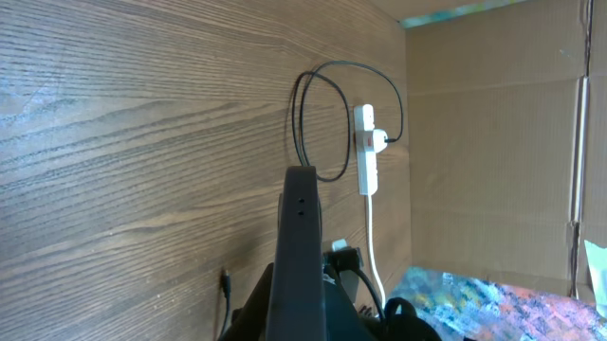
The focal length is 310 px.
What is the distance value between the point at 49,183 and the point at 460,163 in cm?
99.1

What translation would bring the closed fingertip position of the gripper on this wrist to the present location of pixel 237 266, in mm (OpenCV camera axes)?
(-89, 96, 320)

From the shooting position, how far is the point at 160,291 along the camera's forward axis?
0.326 metres

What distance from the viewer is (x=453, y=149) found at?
3.153 ft

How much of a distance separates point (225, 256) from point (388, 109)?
651mm

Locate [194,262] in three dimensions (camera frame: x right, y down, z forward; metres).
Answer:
(-0.129, 0.108, 0.360)

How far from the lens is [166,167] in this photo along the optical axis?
32.8 centimetres

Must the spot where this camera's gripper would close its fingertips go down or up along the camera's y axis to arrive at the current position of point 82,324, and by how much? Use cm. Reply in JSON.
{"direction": "down", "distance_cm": 10.1}

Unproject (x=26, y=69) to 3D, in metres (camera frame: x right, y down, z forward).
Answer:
(-0.213, -0.077, 0.233)

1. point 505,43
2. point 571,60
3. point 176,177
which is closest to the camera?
point 176,177

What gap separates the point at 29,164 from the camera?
0.774 ft

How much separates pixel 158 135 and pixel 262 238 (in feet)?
0.693

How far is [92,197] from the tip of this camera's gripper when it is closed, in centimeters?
25.7

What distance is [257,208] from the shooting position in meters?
0.446

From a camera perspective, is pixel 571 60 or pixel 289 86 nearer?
pixel 289 86

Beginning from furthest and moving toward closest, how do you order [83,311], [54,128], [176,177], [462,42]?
[462,42] → [176,177] → [83,311] → [54,128]

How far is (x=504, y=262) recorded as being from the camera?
923mm

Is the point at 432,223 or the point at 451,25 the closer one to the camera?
the point at 451,25

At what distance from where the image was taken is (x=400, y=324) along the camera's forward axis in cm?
24.3

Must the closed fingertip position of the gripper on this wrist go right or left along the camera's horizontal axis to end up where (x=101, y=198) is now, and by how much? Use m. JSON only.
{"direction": "left", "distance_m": 0.183}

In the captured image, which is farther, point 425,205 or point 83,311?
point 425,205

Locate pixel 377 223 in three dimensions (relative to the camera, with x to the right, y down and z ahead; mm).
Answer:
(195, 139, 819)

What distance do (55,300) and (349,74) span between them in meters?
0.608

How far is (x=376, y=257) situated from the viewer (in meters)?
0.817

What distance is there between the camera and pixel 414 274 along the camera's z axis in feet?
3.541

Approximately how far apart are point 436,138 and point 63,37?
3.163 feet

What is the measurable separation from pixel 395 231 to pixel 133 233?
2.573 ft
